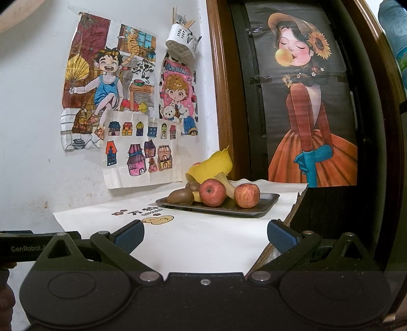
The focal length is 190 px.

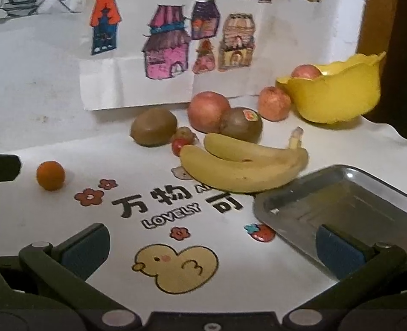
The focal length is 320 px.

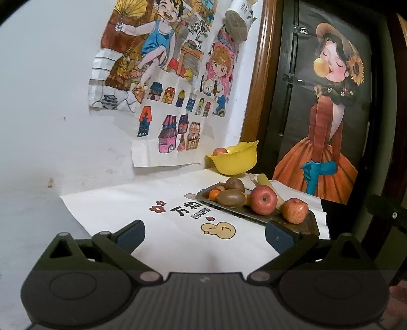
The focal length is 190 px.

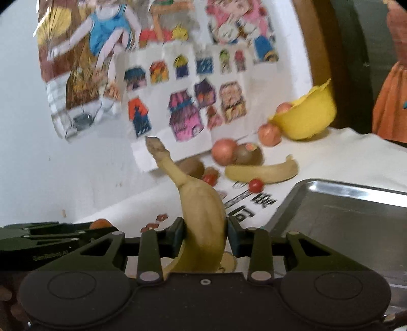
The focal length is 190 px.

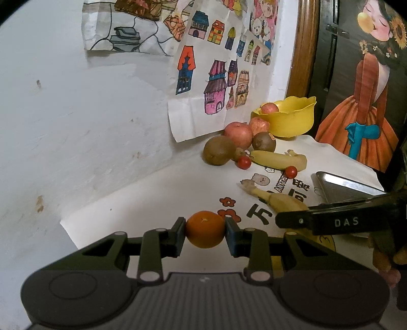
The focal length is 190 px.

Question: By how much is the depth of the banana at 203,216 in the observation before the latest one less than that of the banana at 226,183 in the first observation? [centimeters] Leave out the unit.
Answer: 38.4

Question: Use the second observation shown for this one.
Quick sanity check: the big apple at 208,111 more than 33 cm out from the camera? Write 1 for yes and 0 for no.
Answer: 1

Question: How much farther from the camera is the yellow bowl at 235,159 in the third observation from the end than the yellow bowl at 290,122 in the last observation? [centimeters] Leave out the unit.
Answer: 19.2

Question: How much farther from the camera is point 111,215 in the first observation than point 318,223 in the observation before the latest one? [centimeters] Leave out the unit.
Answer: 20.0

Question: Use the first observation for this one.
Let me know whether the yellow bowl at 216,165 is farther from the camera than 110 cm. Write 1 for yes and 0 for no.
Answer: 0

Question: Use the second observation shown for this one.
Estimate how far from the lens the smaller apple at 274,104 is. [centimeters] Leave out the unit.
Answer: 54.6

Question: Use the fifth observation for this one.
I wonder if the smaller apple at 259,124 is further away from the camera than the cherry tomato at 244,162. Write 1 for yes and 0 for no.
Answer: 1

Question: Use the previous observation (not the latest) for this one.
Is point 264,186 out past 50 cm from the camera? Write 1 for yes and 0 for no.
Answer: 0

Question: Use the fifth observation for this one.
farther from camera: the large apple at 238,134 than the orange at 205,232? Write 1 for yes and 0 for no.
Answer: 1

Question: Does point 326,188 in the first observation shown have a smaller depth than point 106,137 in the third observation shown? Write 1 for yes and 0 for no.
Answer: 0

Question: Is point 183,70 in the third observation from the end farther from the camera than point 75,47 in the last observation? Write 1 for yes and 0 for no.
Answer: 1

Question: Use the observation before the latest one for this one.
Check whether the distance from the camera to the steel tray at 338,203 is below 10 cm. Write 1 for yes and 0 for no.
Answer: 0

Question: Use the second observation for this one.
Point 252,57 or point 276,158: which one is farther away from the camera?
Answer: point 252,57

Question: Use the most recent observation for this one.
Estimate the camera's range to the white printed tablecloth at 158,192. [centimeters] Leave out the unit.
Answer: 24.4

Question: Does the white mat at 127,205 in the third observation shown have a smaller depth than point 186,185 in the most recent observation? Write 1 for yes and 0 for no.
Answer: 0

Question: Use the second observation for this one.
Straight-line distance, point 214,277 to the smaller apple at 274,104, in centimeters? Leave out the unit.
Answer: 37.4

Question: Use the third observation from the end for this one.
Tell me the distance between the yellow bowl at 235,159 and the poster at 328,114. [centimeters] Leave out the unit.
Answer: 75.6

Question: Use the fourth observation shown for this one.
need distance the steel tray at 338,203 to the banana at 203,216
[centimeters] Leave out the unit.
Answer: 23.1

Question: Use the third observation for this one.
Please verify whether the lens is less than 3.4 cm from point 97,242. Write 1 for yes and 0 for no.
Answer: 0

